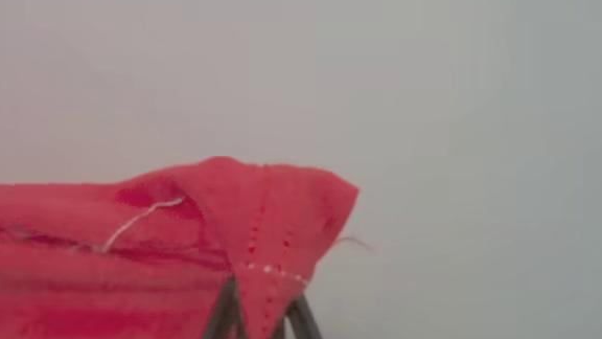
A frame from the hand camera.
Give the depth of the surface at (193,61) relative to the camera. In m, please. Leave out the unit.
0.268
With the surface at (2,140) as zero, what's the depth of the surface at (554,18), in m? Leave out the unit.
-0.046
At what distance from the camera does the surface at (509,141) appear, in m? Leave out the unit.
0.291
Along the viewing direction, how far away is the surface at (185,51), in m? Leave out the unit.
0.265
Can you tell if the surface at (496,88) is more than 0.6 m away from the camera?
No.
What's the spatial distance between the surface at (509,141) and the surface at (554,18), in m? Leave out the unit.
0.067
